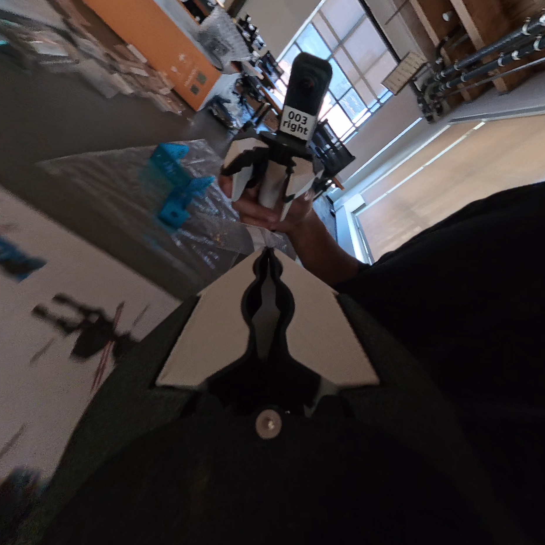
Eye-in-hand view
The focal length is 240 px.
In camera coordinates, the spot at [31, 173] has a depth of 17.5 cm.
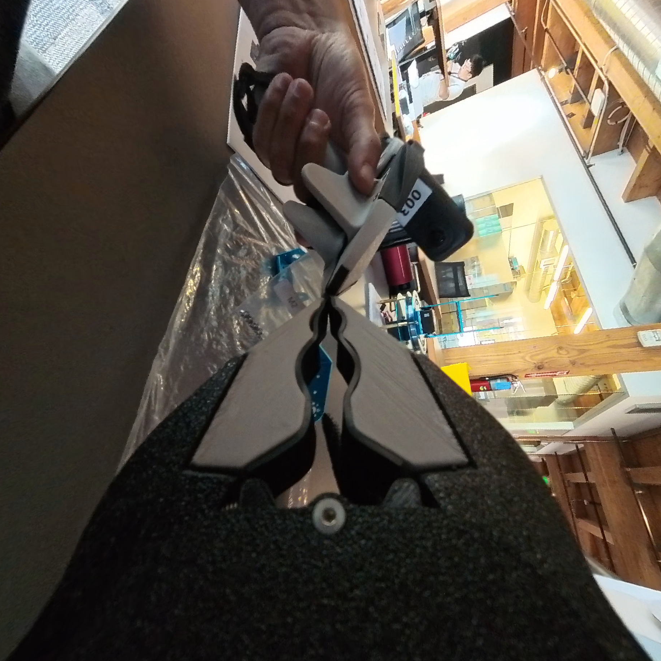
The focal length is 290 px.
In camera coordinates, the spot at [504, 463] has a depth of 6.4 cm.
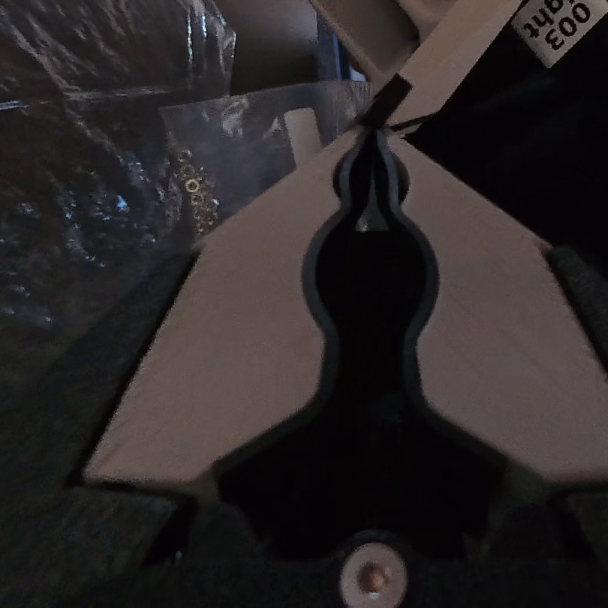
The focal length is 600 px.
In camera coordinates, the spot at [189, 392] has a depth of 7.8 cm.
